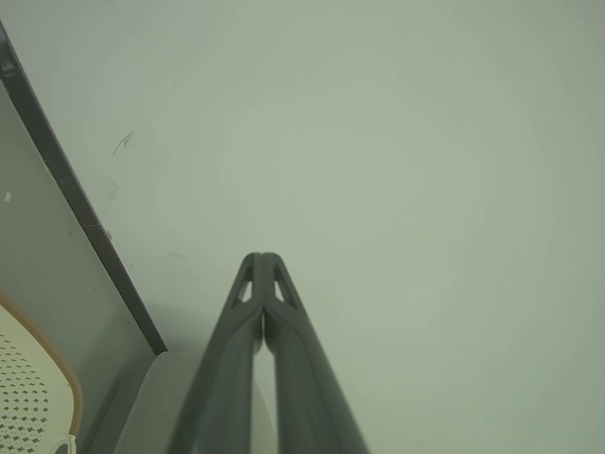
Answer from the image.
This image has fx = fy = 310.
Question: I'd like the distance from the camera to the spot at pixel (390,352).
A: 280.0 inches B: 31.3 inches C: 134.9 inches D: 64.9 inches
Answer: B

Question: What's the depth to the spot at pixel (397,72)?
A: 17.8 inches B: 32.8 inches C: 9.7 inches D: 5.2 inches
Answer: A

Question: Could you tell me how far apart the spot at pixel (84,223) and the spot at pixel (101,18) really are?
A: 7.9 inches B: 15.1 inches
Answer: B

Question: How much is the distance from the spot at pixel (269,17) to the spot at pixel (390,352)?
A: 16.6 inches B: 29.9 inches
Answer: B

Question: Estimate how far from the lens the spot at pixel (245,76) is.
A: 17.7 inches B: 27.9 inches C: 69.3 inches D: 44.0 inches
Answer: A

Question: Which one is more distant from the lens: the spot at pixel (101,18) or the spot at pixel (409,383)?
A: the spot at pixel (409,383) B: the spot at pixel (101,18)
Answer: A

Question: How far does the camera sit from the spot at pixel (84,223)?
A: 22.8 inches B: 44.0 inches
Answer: A

